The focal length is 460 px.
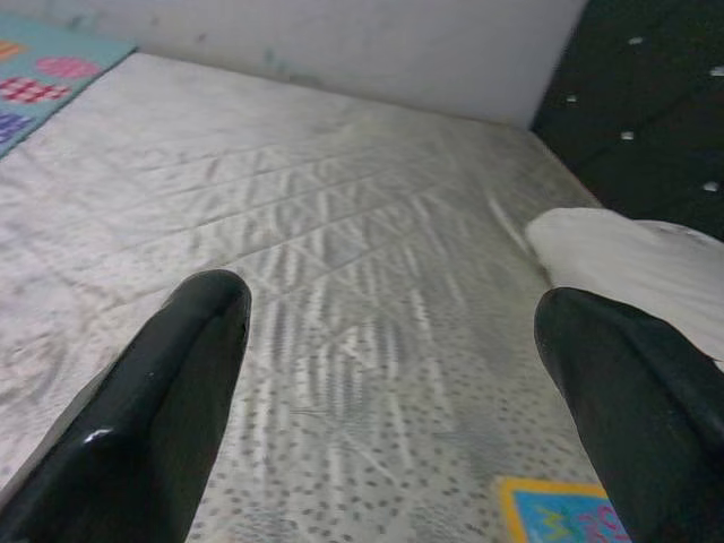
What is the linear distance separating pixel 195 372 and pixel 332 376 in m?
0.48

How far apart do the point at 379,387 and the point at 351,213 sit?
38.4cm

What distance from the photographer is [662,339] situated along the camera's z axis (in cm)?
7.3

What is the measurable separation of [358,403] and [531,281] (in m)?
0.44

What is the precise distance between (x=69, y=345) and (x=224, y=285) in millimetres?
507

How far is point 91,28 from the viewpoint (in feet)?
3.99

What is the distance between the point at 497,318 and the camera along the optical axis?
27.70 inches

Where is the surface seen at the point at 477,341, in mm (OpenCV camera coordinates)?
(159, 101, 652)

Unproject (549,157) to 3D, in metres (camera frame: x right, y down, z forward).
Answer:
(0.526, -0.322, 1.316)

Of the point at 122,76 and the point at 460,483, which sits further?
the point at 122,76

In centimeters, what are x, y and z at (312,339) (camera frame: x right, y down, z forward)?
(-6.7, 8.8, 58.0)

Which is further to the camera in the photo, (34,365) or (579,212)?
(579,212)

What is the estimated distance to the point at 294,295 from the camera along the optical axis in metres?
0.64

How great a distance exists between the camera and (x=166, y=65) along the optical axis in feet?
3.98

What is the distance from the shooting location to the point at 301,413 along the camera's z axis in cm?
49.4

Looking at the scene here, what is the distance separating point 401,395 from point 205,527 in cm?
24.7

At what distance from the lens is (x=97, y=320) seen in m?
0.53

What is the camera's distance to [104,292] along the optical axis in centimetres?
56.5

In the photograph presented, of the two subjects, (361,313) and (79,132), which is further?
(79,132)

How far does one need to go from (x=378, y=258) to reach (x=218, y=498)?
435mm

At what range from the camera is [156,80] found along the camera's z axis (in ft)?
3.66

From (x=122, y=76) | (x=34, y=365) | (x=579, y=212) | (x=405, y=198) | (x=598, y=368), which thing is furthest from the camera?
(x=122, y=76)

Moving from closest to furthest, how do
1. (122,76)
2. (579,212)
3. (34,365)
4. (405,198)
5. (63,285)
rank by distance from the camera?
(34,365), (63,285), (579,212), (405,198), (122,76)
